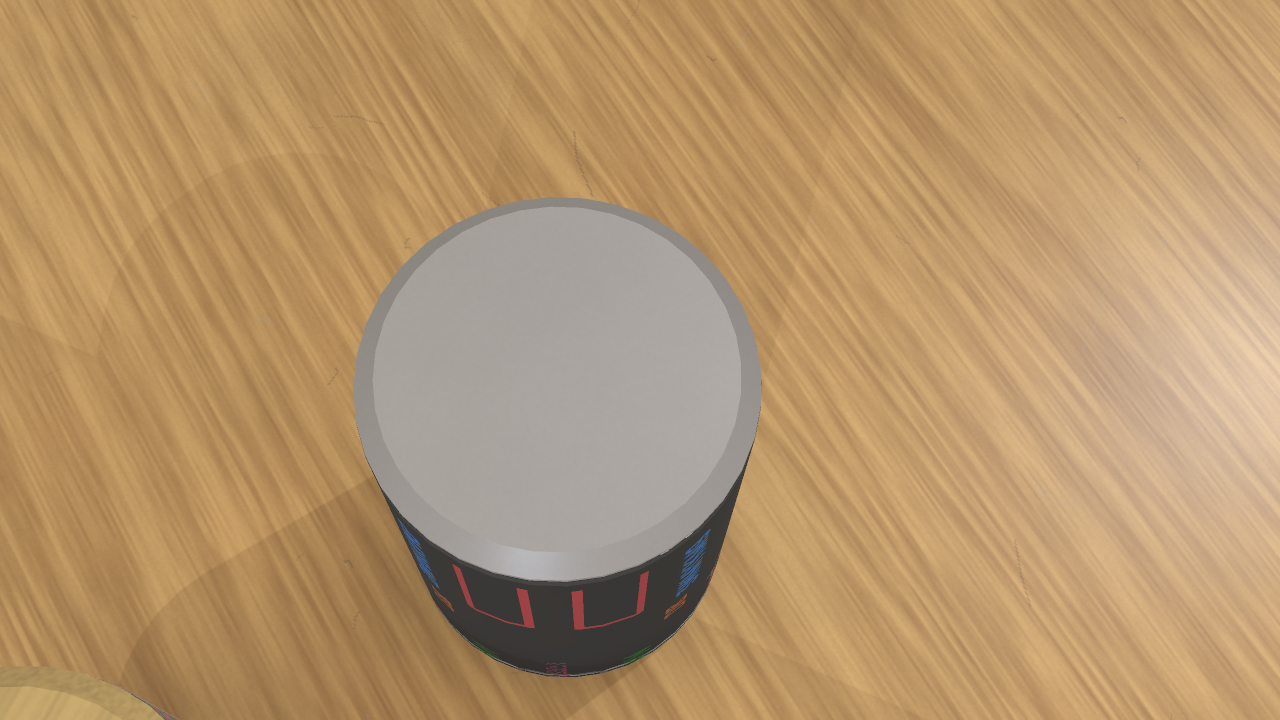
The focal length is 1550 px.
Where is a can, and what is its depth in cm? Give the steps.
Position in the image: (560, 427)
Edges: (393, 514), (755, 343)
Span in the image = √((755 − 393)² + (514 − 343)²) = 400 px
Real span ≈ 7.2 cm
Distance = focal length × real span ÷ span in the image = 1550 × 7.2 ÷ 400 = 27.9 cm
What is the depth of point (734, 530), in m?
0.382
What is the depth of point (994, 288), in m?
0.407
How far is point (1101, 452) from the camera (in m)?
0.391
